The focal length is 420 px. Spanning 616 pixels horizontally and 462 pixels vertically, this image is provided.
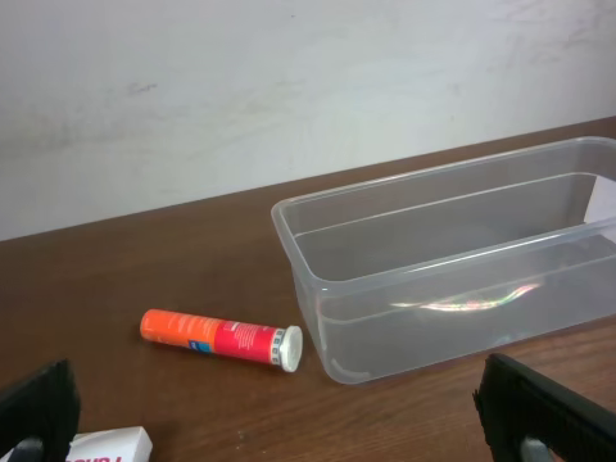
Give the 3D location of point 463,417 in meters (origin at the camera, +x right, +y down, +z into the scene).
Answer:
(0.101, 0.122, 0.276)

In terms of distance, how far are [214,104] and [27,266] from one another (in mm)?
324

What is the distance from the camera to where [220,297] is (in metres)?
0.412

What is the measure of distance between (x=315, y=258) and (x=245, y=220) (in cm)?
19.7

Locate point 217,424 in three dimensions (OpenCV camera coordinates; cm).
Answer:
(-6.3, 13.5, 28.6)

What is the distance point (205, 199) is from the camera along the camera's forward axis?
2.060 feet

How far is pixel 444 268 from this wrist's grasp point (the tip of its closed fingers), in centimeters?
20.1

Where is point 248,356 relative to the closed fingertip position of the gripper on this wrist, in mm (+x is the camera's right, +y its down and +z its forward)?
(-39, 62, 222)

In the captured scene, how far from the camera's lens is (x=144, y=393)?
0.313 meters

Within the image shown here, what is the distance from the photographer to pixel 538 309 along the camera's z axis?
1.062 ft

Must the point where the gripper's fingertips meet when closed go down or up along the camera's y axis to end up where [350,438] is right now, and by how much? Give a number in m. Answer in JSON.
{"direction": "down", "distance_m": 0.100}

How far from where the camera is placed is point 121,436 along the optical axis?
0.251 metres

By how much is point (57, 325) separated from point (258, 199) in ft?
1.011

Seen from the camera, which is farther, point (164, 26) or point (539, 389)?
point (164, 26)

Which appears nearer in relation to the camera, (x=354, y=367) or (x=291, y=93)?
(x=354, y=367)

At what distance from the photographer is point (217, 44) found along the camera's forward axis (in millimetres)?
542

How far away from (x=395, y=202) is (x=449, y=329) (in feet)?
0.414

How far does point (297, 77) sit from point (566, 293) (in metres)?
0.430

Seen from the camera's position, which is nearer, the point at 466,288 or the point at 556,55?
the point at 466,288

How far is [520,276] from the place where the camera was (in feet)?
0.976

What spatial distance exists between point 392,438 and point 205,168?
461 millimetres

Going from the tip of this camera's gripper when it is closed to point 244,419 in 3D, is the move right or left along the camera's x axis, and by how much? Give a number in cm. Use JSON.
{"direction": "left", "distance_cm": 3.8}

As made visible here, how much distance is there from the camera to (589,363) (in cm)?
30.5

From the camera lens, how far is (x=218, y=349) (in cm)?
32.4

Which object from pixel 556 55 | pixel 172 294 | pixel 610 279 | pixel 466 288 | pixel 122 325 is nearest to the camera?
pixel 466 288

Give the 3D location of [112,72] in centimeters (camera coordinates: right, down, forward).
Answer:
(-25.4, -20.6, 52.4)

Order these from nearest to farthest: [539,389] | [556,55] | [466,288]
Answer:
[539,389]
[466,288]
[556,55]
